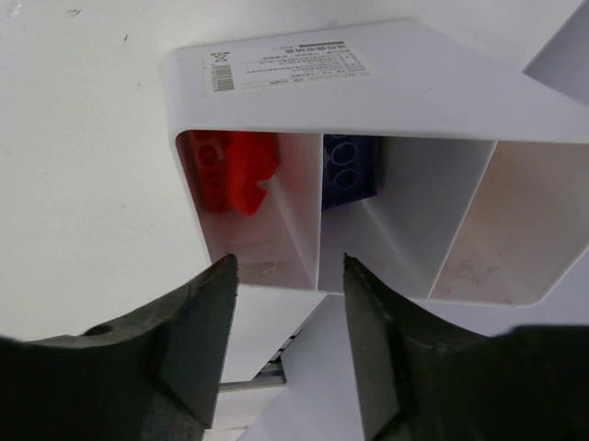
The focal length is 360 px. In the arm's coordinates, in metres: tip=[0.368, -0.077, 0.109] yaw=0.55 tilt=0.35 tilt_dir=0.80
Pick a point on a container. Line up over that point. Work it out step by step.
Container: pixel (276, 64)
Going straight down, the gripper lands at: (258, 186)
Error right in the image ~ 0.016 m
Error up in the image ~ 0.057 m
Image right, in the arm's axes = (cos(yaw), sin(yaw)) = (cos(0.55), sin(0.55)) = (0.853, 0.523)
Image up, in the arm's axes = (-sin(yaw), cos(yaw)) = (-0.523, 0.853)
Move = error right * image right + error up * image up = 0.016 * (0.853, 0.523) + 0.057 * (-0.523, 0.853) = (-0.016, 0.057) m
Goal = tip + move = (0.368, -0.077) + (-0.016, 0.057) = (0.352, -0.020) m
Distance to move = sqrt((-0.016)**2 + 0.057**2) = 0.059 m
Lined up already (within 0.02 m)? 0.059 >= 0.02, so no
